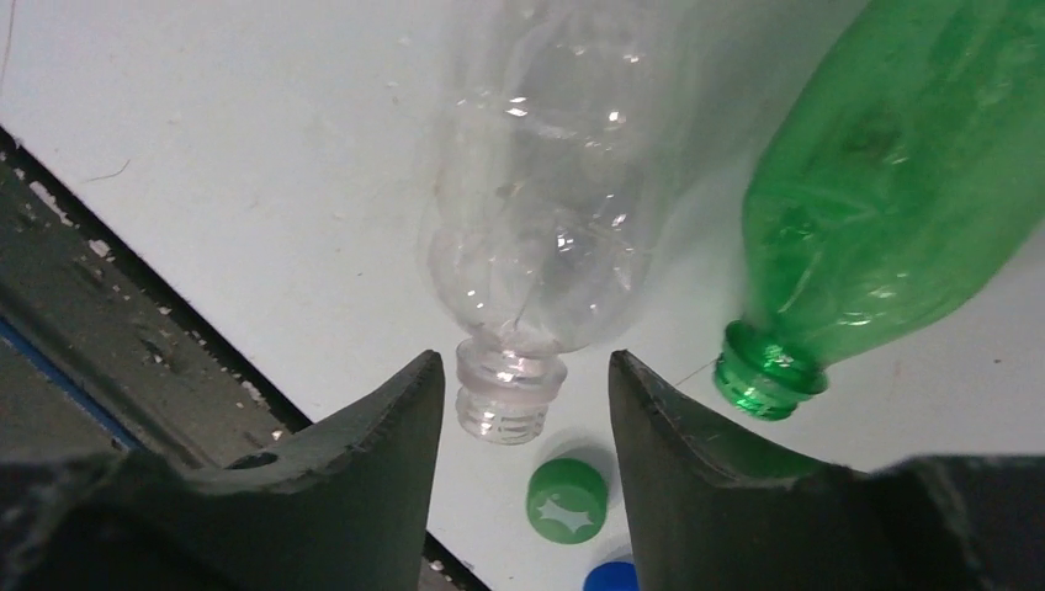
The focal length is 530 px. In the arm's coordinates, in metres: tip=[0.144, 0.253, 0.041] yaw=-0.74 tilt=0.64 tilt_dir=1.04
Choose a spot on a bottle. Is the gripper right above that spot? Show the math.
Bottle: at (894, 202)
Spot straight below the gripper: (540, 324)
Gap right in the image ≈ 0.086 m
Gap up in the image ≈ 0.045 m
Image right, in the arm's axes = (cos(yaw), sin(yaw)) = (cos(-0.74), sin(-0.74)) = (0.738, -0.674)
Image up, in the arm's axes = (-sin(yaw), cos(yaw)) = (0.674, 0.738)
Move = gap right × image right + gap up × image up = 0.086 × (0.738, -0.674) + 0.045 × (0.674, 0.738) = (0.094, -0.025) m
New position = tip + move = (0.144, 0.253) + (0.094, -0.025) = (0.238, 0.228) m
Distance to move = √(0.094² + (-0.025)²) = 0.097 m
Lined up (within 0.02 m)? 0.097 ≥ 0.02, so no
